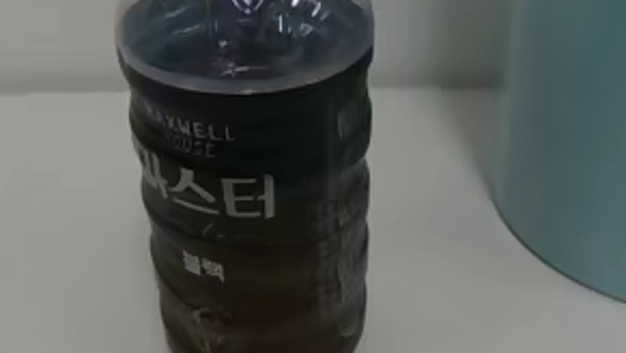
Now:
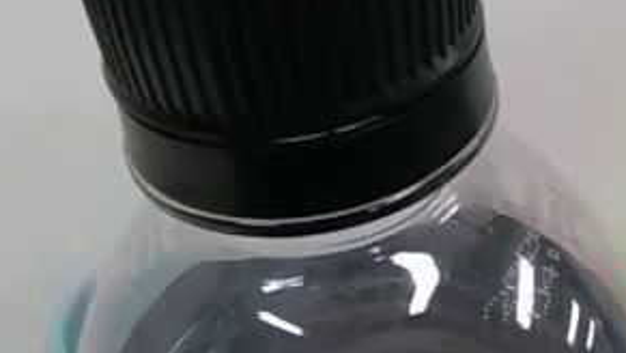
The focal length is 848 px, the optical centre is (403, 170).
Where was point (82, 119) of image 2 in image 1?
out of view
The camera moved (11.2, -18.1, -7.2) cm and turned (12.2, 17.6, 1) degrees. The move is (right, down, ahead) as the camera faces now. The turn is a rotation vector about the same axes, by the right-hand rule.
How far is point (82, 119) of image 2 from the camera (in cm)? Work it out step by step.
Match in image 1: out of view, so can't triangulate
Depth ≈ 42.1 cm
